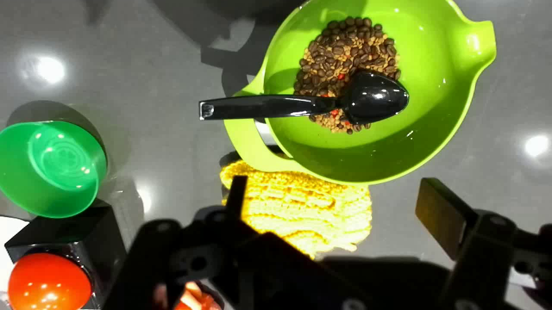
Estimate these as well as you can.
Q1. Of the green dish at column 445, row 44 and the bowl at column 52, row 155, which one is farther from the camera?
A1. It would be the bowl.

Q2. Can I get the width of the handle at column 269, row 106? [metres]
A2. Maybe 0.019 metres.

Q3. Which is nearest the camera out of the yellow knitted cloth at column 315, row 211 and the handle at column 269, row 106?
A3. It looks like the handle is nearer.

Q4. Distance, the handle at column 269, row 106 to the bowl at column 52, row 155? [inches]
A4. Just about 11.9 inches.

